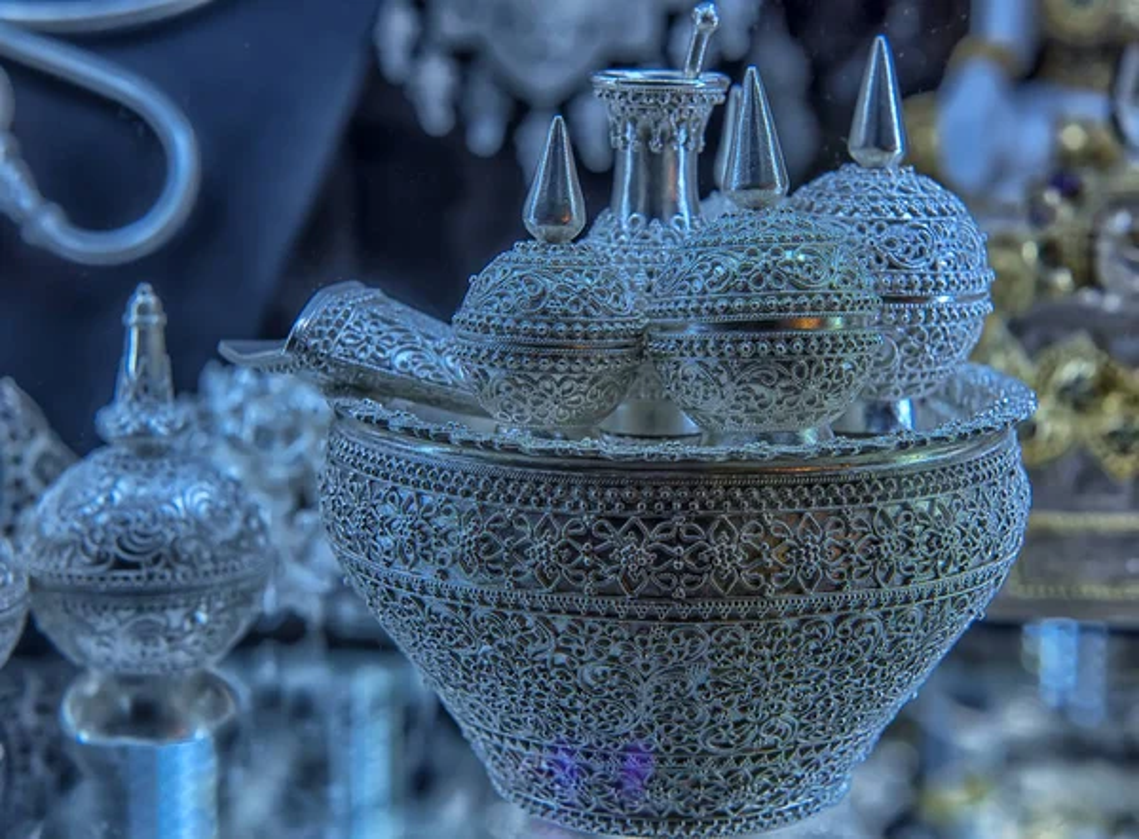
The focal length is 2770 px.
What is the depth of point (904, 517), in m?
0.784
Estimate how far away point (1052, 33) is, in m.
1.034
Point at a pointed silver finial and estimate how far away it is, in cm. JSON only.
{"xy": [143, 376], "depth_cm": 94.2}
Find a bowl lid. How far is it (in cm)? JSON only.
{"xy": [936, 433], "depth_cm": 79.1}
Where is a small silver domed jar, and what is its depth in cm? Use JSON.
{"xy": [147, 532], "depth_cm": 92.0}
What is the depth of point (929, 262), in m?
0.833
